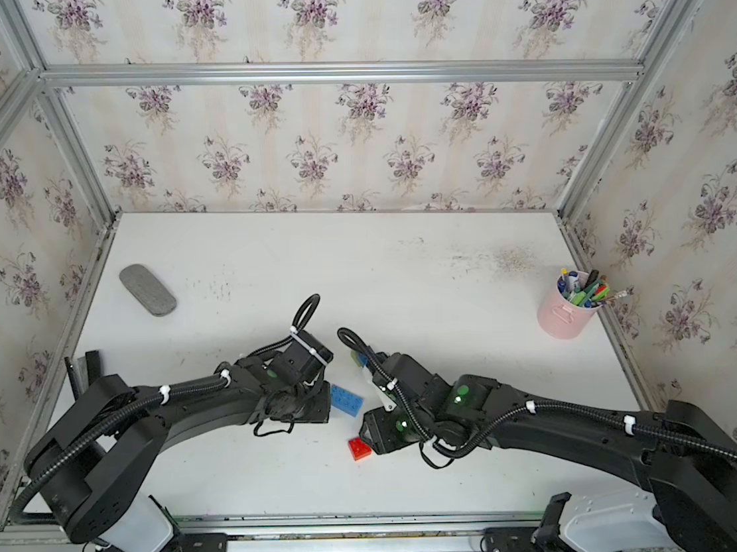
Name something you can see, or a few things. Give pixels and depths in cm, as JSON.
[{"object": "black stapler", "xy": [84, 372], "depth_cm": 91.4}, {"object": "pink pen cup", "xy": [559, 317], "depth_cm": 94.5}, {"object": "pens in cup", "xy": [575, 287], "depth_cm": 96.3}]
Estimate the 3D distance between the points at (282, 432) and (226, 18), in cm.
75.0
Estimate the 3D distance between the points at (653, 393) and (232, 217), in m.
1.004
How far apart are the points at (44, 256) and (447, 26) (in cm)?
92.4
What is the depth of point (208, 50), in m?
0.949
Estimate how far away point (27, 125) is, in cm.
95.5
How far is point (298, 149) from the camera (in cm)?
112.8
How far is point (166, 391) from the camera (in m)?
0.490
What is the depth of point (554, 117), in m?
1.077
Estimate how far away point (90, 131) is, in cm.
106.5
